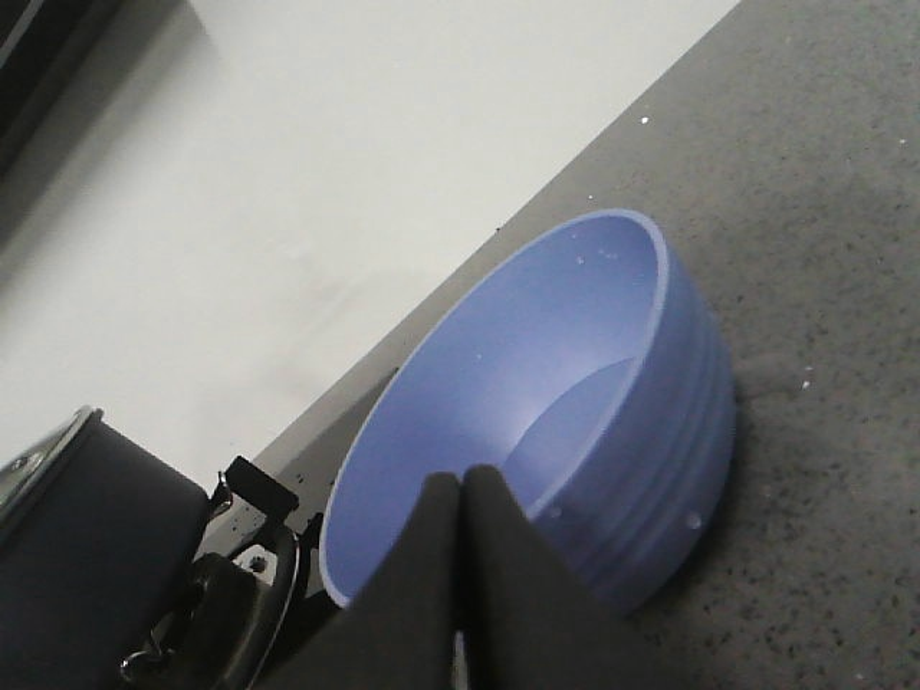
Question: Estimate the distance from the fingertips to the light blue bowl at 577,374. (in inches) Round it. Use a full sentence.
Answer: From the end effector fingertips to the light blue bowl at 577,374 it is 7 inches.

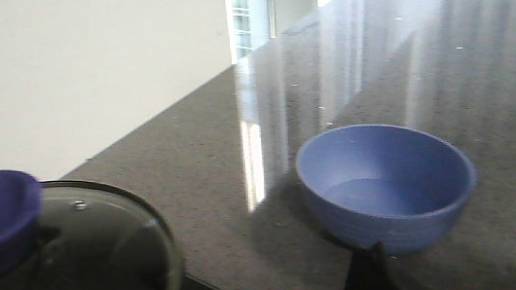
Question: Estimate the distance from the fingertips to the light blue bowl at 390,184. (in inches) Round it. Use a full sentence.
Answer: From the end effector fingertips to the light blue bowl at 390,184 it is 16 inches.

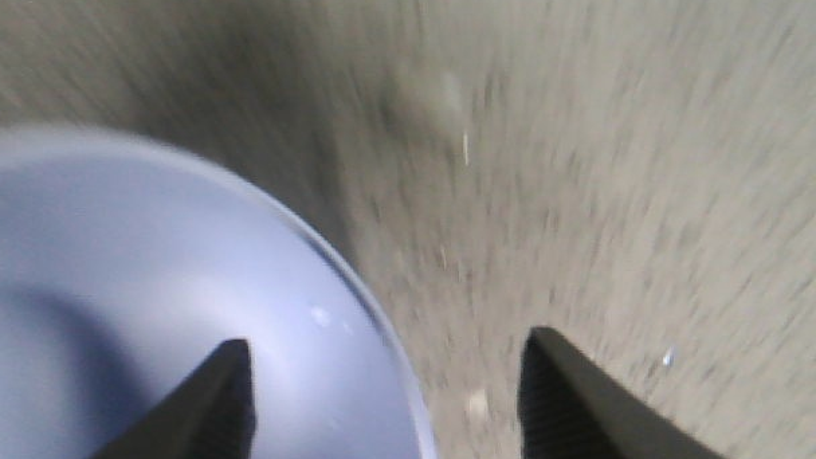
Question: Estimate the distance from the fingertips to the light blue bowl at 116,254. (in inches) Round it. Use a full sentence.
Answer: From the end effector fingertips to the light blue bowl at 116,254 it is 3 inches.

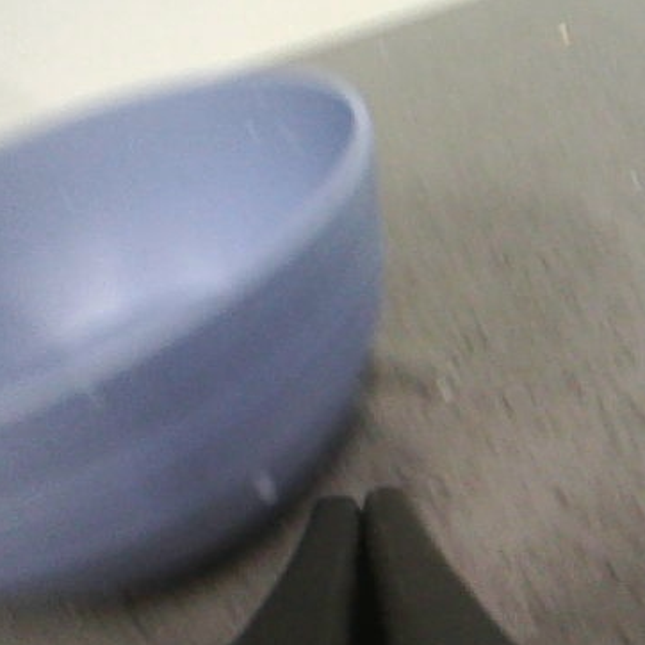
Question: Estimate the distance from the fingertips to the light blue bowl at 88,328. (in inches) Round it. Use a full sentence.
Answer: From the end effector fingertips to the light blue bowl at 88,328 it is 7 inches.

